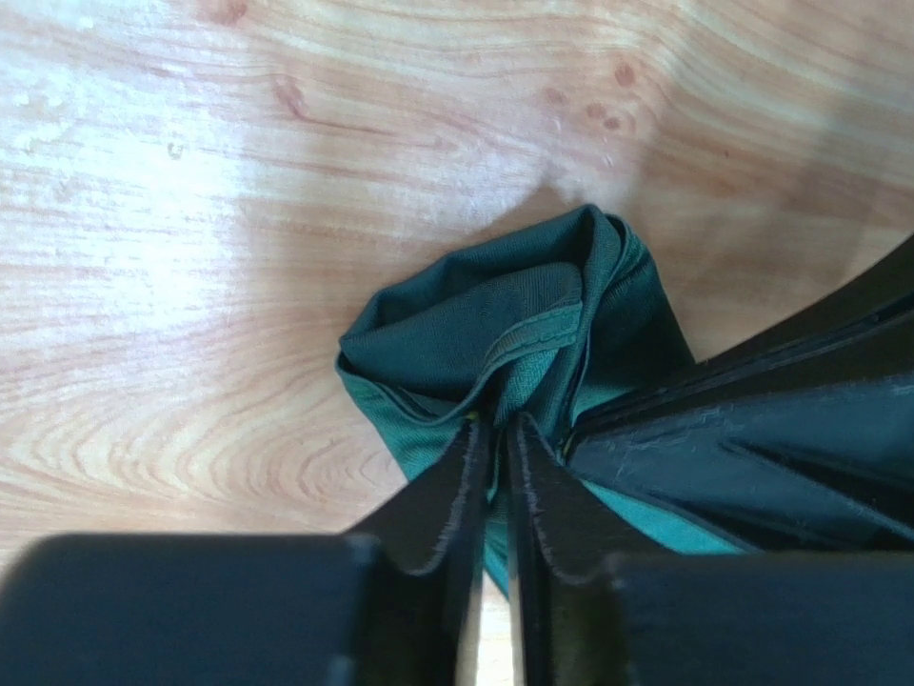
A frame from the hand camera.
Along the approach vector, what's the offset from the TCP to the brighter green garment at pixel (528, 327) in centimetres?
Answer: 0.9
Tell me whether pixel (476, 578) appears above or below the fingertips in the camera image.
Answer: below
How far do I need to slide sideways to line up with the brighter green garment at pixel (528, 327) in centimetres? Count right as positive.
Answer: +0.6
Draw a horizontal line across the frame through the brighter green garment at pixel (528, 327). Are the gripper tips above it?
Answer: no
